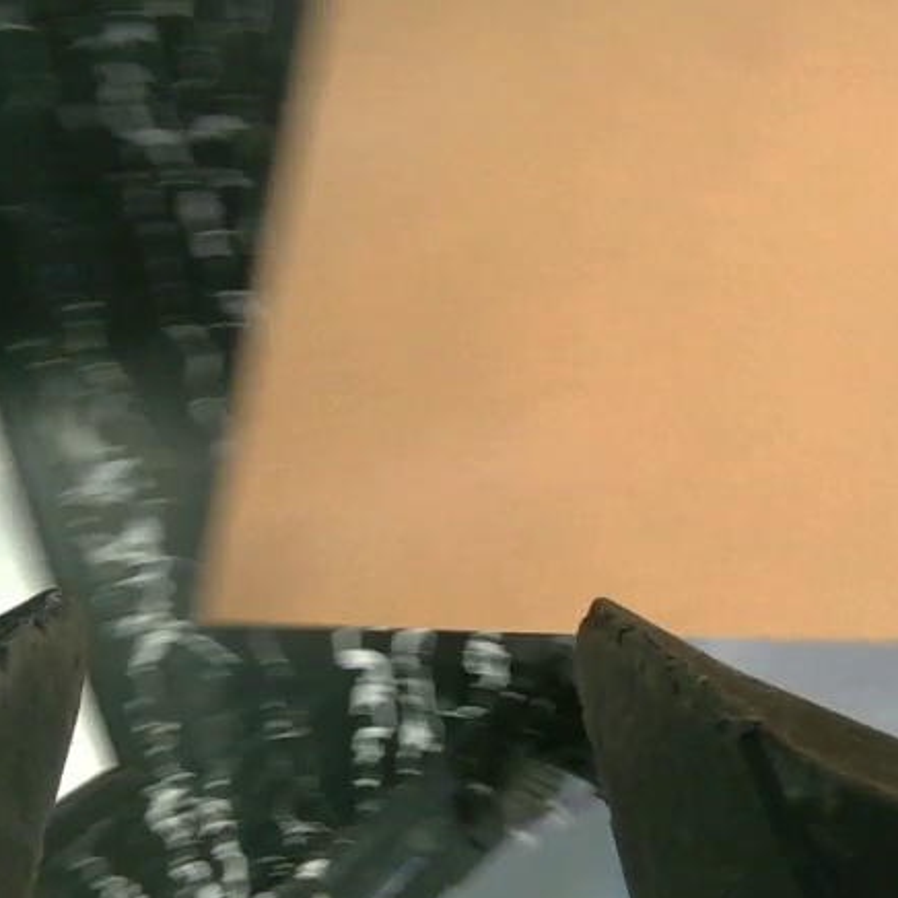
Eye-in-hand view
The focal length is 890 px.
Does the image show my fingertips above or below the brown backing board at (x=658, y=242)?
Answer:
below
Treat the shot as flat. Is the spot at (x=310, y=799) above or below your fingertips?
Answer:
below
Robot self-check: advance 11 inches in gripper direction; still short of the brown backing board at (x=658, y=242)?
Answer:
no
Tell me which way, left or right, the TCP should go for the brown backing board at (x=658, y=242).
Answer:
right
